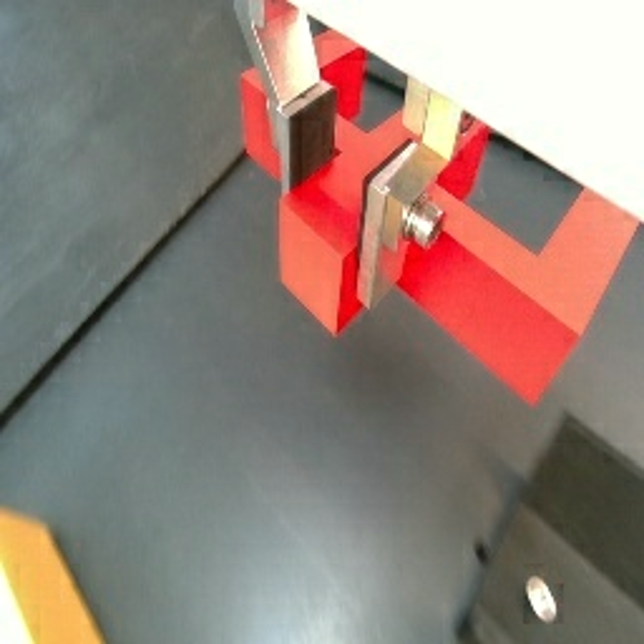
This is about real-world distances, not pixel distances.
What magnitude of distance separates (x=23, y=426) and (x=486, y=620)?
291 millimetres

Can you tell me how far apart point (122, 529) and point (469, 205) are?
0.278m

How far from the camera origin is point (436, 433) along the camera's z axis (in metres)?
0.221

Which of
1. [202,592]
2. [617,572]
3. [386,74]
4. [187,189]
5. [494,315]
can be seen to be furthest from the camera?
[386,74]

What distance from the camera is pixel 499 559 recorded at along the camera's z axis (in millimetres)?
186

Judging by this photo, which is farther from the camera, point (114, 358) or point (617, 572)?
point (114, 358)

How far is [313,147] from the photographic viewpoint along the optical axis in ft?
0.464

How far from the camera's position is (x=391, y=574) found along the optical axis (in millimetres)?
196

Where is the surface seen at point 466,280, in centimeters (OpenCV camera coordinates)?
(5.4, -1.2, 13.9)

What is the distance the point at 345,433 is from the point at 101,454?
156mm

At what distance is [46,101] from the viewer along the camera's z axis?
10.63 inches

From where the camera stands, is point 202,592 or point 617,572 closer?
point 617,572

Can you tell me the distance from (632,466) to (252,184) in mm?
281

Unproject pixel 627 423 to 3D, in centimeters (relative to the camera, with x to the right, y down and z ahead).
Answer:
(16.7, 4.0, 20.7)

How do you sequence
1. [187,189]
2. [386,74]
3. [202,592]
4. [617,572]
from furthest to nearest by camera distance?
[386,74], [187,189], [202,592], [617,572]

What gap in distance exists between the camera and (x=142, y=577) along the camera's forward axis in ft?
0.703

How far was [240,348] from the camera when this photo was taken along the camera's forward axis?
265 mm

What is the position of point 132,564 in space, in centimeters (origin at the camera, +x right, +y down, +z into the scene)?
(-10.2, 10.1, 21.8)

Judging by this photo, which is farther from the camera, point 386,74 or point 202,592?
point 386,74

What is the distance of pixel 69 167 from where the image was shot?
0.278 m

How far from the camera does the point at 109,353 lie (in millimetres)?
281

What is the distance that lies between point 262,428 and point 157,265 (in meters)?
0.142
